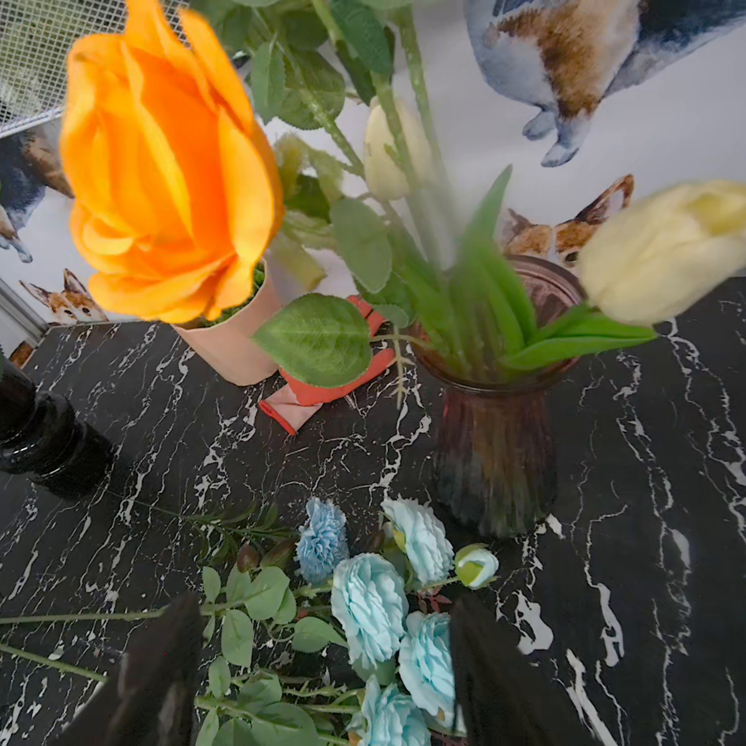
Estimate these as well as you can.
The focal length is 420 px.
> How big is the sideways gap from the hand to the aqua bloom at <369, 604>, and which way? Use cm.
Right by 3.0 cm.
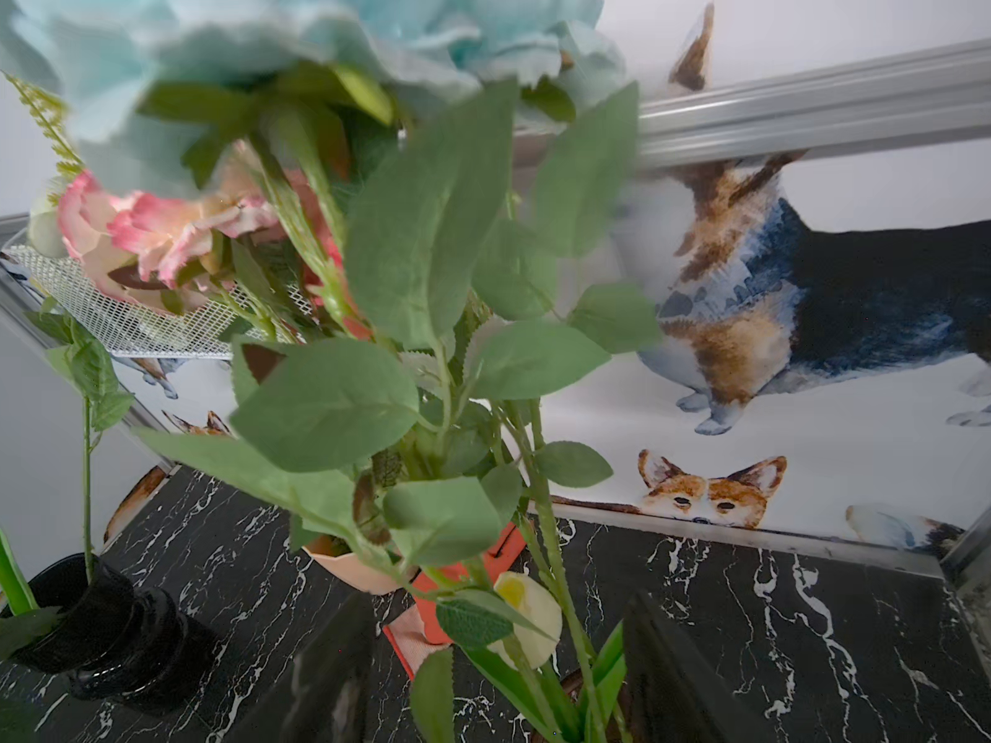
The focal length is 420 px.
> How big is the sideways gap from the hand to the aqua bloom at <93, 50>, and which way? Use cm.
Left by 5.6 cm.
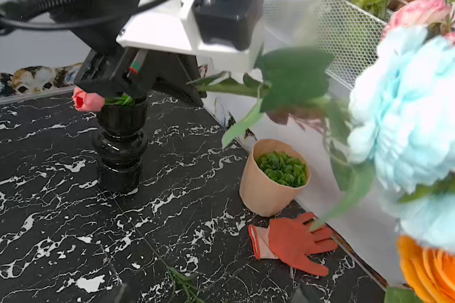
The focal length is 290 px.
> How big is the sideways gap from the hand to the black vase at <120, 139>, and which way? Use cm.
Left by 15.8 cm.
